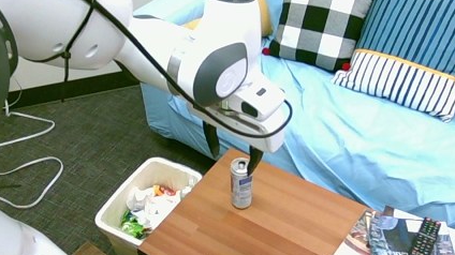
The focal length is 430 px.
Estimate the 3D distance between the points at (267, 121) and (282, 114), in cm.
3.7
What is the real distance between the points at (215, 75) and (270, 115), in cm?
16.2
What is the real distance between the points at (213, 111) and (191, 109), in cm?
5.7
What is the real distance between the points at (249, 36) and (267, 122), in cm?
14.0
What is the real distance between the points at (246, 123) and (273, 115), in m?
0.056
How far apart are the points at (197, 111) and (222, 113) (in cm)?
6.5
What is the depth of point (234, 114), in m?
0.739
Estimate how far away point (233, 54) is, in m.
0.576
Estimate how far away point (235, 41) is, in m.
0.589
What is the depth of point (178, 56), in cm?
57.1
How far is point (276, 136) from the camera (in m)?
0.711
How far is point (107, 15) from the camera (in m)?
0.357
